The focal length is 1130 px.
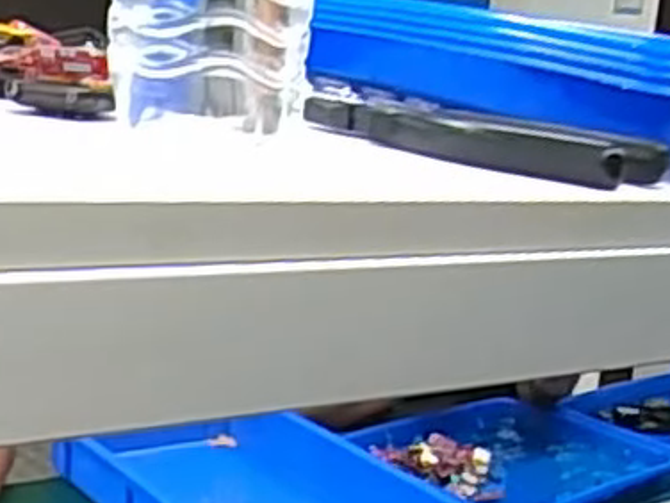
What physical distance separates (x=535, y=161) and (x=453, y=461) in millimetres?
820

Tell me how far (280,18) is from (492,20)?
5.32 inches

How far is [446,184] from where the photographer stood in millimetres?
413

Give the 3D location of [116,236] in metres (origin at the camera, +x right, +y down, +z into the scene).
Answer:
(-0.052, -0.004, 0.266)

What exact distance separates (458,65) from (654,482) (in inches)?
31.94

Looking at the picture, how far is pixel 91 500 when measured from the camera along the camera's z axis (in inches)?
40.28

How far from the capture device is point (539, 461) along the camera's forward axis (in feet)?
4.422

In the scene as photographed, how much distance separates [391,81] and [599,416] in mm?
952

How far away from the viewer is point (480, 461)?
122.1 cm

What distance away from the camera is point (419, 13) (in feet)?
1.692

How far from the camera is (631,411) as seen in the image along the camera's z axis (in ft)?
4.763

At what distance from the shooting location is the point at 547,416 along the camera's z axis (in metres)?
1.440

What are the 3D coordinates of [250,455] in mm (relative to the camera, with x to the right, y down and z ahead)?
(-90, 216, 1192)

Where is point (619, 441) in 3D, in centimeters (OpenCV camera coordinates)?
(33.5, 22.5, 136.9)

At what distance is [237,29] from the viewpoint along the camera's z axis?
14.47 inches

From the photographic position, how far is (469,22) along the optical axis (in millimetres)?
495
